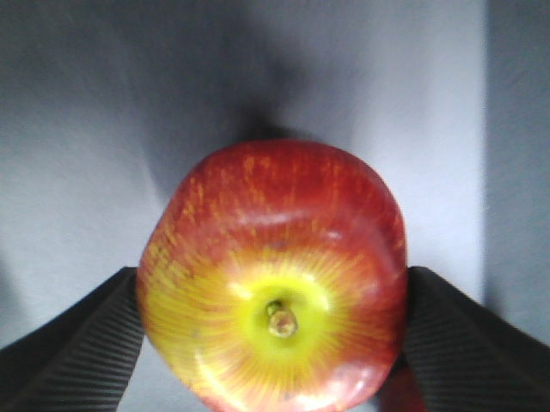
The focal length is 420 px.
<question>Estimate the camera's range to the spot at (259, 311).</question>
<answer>about 10.2 centimetres</answer>
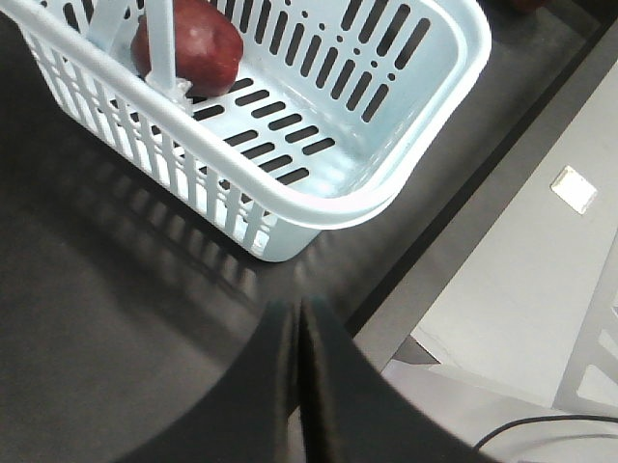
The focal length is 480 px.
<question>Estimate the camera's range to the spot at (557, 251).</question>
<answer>about 120.6 centimetres</answer>
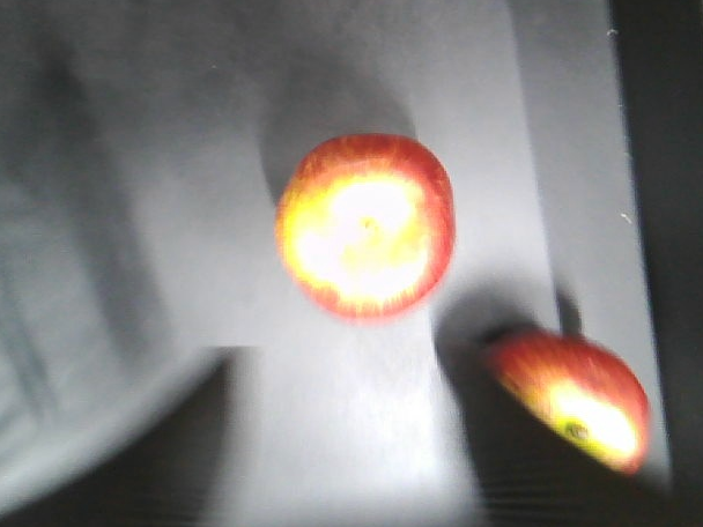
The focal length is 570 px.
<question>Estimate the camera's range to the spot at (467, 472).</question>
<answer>about 11.7 centimetres</answer>
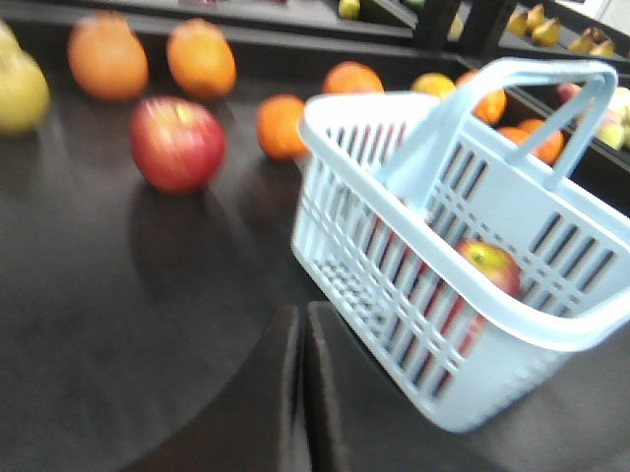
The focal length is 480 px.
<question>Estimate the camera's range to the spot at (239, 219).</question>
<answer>about 51.8 centimetres</answer>
